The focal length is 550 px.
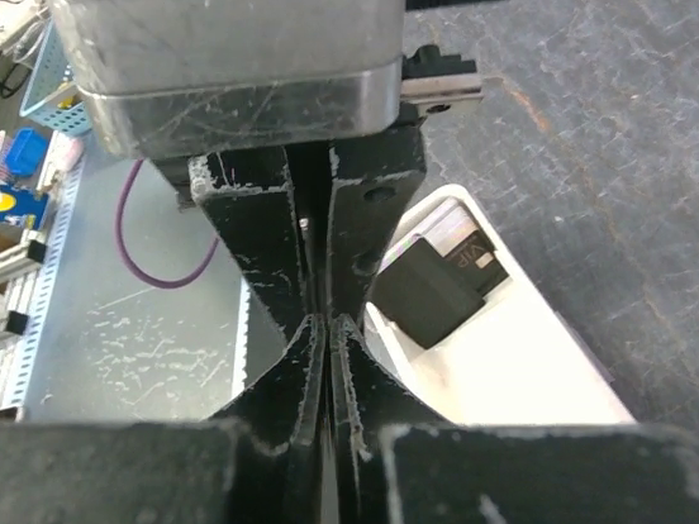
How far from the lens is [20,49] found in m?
1.067

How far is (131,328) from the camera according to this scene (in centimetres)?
59.4

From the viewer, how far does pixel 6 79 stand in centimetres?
356.1

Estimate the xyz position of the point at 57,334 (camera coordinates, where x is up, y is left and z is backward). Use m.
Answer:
(-0.091, 0.364, -0.668)

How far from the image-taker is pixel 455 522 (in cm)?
3.1

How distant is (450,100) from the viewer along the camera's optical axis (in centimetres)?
12.9

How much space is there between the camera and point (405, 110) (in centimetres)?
12.0

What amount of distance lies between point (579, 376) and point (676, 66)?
23.5 cm

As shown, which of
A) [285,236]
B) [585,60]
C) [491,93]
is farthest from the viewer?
[491,93]

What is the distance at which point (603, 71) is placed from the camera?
42.3 cm

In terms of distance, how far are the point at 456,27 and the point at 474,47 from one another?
3.7 centimetres

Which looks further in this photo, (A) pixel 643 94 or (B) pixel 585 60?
(B) pixel 585 60

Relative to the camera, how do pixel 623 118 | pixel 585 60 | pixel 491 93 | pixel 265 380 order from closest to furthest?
pixel 265 380
pixel 623 118
pixel 585 60
pixel 491 93

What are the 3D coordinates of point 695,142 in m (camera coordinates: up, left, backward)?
(0.079, -0.228, -0.366)

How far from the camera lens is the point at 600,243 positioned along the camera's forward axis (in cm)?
37.1

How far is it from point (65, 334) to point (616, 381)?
1.985ft

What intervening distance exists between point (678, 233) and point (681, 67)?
130 mm

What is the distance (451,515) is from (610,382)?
1.134 ft

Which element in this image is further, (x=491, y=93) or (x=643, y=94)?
(x=491, y=93)

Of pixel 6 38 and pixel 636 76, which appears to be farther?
pixel 6 38

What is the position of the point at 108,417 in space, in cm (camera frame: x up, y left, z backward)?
(-16.1, 25.0, -55.7)

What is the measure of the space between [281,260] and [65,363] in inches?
23.50

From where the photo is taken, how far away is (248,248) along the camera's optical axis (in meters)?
0.138
